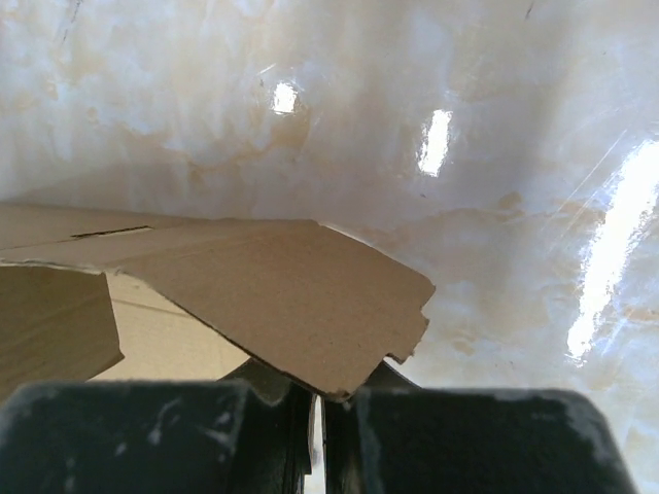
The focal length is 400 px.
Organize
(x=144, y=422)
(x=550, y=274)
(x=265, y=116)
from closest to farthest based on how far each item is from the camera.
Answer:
(x=144, y=422), (x=550, y=274), (x=265, y=116)

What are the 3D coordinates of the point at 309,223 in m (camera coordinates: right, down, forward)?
(-0.007, -0.010, 0.151)

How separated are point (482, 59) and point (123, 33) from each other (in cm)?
14.3

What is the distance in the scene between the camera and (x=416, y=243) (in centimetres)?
13.9

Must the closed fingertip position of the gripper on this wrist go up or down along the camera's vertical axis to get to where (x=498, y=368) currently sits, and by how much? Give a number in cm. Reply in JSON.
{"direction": "down", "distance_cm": 2.1}

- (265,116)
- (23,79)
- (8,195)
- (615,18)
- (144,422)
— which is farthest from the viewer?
(8,195)

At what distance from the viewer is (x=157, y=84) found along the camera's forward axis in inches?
6.53

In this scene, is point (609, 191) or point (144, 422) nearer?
point (144, 422)

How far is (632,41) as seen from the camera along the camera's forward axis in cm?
9.9

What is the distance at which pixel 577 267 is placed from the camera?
4.72 inches

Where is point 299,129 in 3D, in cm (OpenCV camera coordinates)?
(-1.1, -4.4, 14.5)

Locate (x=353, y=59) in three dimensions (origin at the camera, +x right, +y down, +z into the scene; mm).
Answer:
(8, -62, 129)

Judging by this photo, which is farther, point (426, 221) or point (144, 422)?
point (426, 221)

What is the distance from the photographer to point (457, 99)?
0.394 feet

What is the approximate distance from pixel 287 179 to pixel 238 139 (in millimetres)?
26

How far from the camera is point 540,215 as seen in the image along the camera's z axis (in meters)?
0.120

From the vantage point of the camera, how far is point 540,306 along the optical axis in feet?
0.420

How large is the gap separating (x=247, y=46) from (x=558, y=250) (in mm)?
125

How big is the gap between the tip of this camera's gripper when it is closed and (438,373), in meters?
0.052

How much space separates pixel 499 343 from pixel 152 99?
167 millimetres

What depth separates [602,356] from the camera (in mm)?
124

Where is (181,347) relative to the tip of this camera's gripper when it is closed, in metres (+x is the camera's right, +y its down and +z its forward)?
(-0.070, 0.028, 0.053)

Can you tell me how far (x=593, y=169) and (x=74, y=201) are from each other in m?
0.232

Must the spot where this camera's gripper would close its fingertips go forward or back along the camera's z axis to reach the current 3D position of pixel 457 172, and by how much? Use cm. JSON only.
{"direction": "back", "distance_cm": 2.3}

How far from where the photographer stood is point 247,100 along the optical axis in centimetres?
15.0

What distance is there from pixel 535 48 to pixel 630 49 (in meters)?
0.022

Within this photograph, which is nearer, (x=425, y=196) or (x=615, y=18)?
(x=615, y=18)
